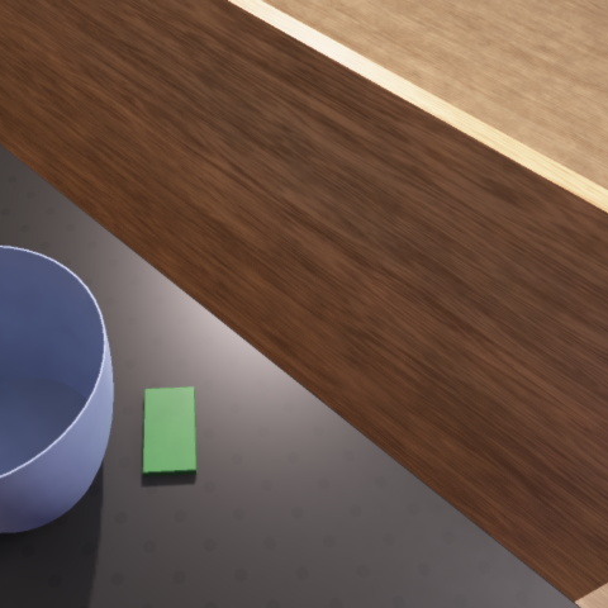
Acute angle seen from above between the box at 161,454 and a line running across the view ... 84 degrees
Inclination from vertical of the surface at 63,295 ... 4 degrees
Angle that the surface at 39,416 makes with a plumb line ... 90 degrees
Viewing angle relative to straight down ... 35 degrees
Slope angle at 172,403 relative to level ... 0 degrees
